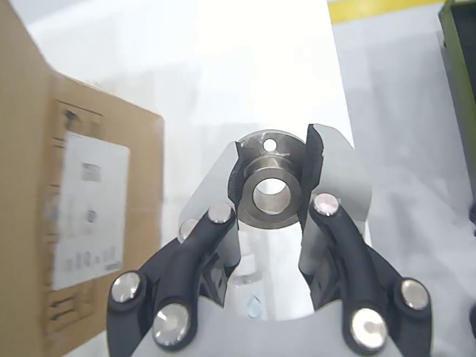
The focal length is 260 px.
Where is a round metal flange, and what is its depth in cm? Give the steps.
Position in the image: (272, 155)
Edge pixels: (269, 229), (272, 130)
Apparent size = √((272 - 269)² + (229 - 130)²) = 99 px
Physical size ≈ 5.0 cm
Depth = focal length × physical size / apparent size = 260 × 5.0 / 99 = 13.1 cm
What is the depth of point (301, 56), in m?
0.32
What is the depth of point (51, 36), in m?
0.42
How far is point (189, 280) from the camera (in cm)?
6.6
